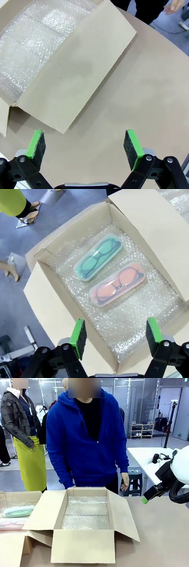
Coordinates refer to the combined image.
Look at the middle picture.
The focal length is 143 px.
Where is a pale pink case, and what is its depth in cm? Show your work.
Pixel: (118, 284)
Opposite edges: (91, 301), (142, 268)
Apparent span = sqrt((142 - 91)**2 + (301 - 268)**2) = 61 px
True span ~ 17.6 cm
Distance = focal length * true span / apparent span = 143 * 17.6 / 61 = 41.3 cm
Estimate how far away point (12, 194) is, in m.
1.031
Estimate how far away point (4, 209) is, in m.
1.087
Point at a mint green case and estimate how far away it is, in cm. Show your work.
Pixel: (97, 257)
Opposite edges: (77, 276), (118, 237)
Apparent span = sqrt((118 - 77)**2 + (276 - 237)**2) = 57 px
True span ~ 17.5 cm
Distance = focal length * true span / apparent span = 143 * 17.5 / 57 = 43.9 cm
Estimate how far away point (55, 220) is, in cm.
151.1
